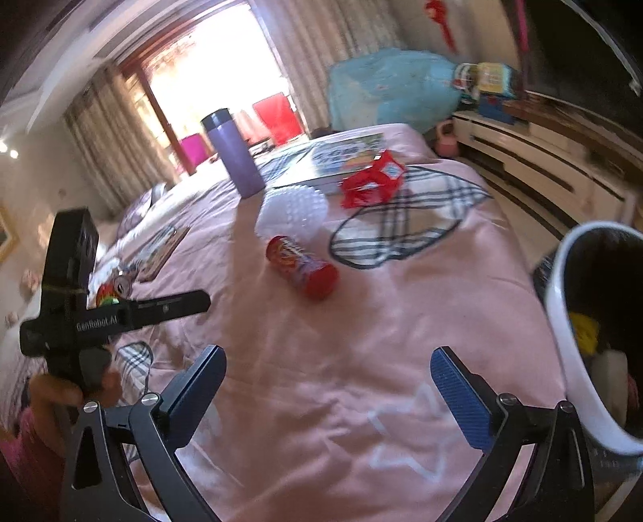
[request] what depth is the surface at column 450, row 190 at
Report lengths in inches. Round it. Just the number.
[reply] 9
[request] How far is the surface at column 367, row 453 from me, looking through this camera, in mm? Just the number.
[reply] 101
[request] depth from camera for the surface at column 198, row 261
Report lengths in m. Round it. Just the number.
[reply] 0.33
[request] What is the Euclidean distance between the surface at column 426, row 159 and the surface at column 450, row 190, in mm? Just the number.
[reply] 114
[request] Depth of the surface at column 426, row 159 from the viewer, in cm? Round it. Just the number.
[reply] 31
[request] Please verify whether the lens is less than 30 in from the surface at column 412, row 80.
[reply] nope
